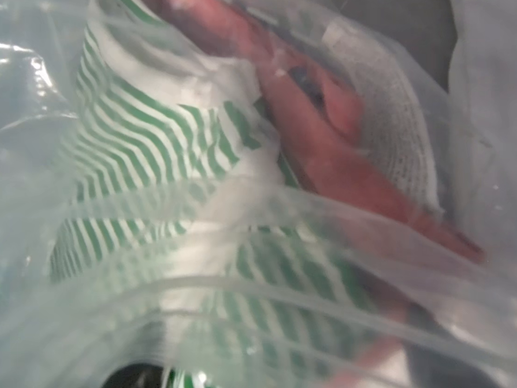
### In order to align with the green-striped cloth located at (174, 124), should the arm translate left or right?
Left.

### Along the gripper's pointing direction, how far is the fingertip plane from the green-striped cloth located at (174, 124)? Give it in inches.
About 0.6in.

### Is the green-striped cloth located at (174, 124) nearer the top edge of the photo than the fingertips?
Yes.

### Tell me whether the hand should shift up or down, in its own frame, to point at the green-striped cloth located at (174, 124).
Up.

